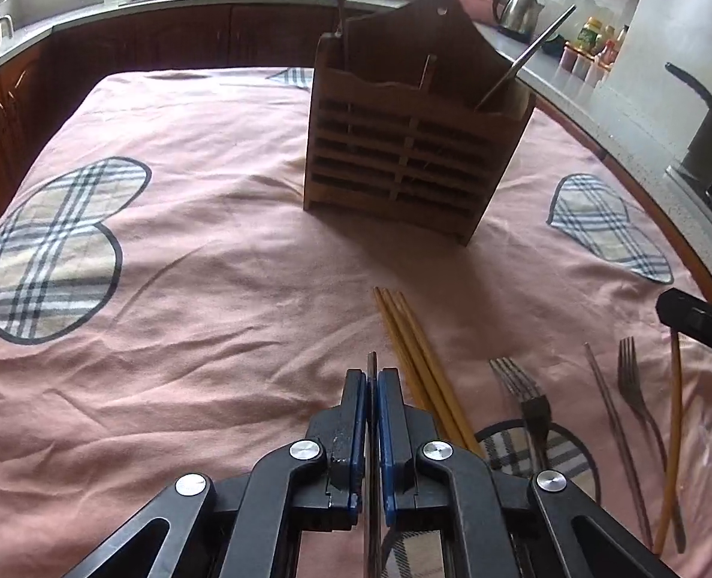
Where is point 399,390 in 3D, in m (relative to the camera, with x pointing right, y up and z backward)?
(0.013, -0.031, -0.109)

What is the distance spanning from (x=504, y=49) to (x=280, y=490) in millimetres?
1155

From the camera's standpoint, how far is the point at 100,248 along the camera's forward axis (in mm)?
222

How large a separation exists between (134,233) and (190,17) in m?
1.16

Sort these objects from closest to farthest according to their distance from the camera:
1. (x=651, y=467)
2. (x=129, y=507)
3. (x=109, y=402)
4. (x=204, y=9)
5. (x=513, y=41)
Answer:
(x=129, y=507) → (x=109, y=402) → (x=651, y=467) → (x=204, y=9) → (x=513, y=41)

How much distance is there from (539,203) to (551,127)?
0.29 meters

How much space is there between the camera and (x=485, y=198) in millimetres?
264

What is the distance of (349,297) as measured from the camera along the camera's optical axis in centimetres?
24.2

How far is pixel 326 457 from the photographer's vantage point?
0.271 ft

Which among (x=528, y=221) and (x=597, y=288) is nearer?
(x=597, y=288)

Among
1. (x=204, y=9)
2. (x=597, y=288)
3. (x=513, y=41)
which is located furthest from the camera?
(x=513, y=41)

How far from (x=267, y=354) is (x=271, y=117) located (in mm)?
297

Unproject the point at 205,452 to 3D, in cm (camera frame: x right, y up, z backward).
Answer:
(-7.4, -8.0, -15.8)

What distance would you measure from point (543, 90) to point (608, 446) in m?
0.73

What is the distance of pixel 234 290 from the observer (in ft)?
0.74

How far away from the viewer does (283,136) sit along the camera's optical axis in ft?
1.16

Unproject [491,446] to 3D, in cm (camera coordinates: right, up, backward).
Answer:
(7.7, -9.1, -18.8)

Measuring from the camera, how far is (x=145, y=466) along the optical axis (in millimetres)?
145

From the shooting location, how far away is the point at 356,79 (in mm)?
209

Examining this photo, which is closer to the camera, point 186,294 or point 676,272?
point 186,294

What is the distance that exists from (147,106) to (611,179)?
670 mm

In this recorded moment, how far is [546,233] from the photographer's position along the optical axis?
33.3cm

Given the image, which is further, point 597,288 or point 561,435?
point 597,288
